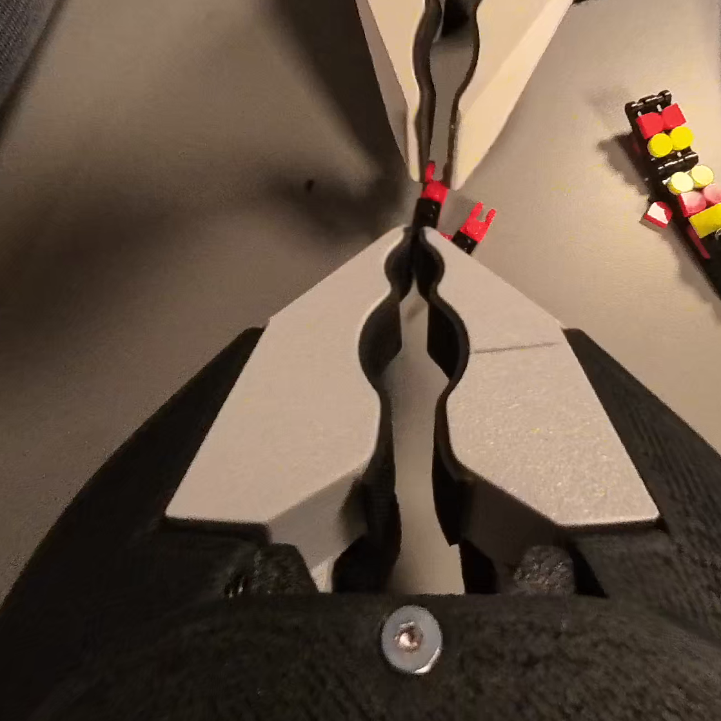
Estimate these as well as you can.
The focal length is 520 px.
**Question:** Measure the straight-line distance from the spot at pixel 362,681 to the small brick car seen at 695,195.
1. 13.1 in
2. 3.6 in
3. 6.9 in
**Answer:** 3

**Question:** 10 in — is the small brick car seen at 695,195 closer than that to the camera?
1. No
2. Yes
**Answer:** 2

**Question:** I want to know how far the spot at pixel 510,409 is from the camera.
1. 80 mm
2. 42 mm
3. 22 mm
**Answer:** 1

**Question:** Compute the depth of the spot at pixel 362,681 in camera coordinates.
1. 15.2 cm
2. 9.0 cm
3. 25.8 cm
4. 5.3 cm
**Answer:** 4

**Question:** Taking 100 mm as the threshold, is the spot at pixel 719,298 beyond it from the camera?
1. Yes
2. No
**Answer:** 1

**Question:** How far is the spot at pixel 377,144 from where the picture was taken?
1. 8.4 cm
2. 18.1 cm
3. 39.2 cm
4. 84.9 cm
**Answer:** 2

